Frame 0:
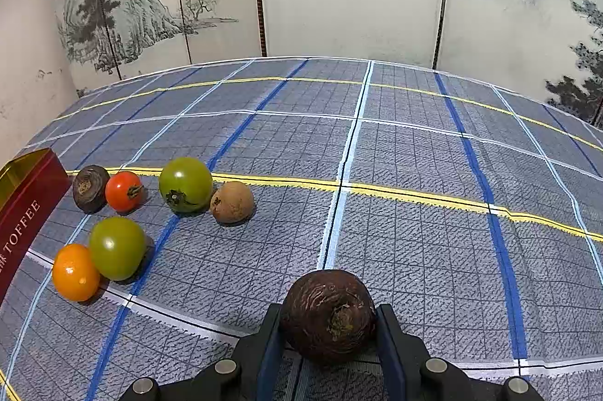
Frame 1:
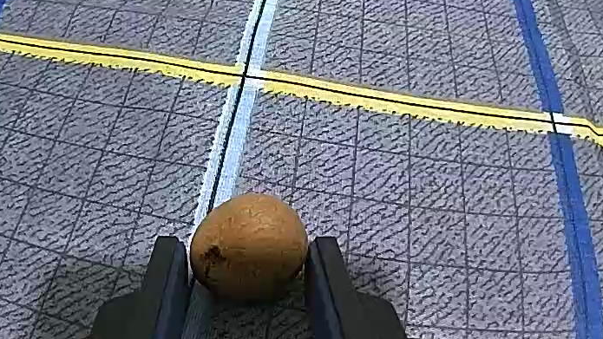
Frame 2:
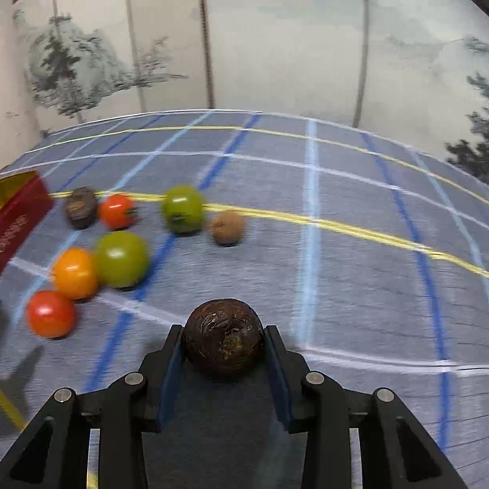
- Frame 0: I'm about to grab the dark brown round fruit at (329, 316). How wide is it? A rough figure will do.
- Close to 39 millimetres.
